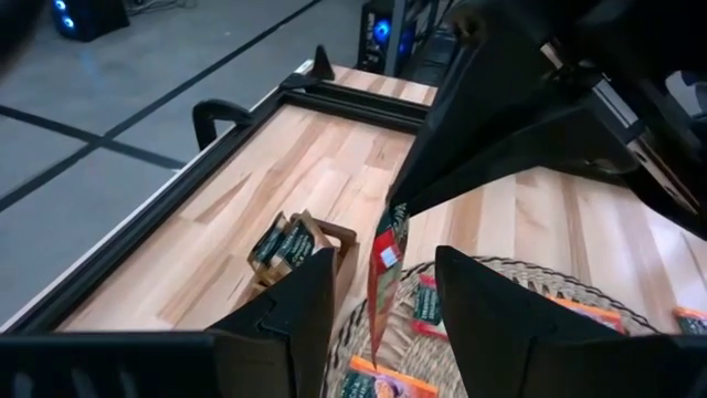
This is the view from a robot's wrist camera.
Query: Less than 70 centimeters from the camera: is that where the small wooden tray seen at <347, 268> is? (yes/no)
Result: Yes
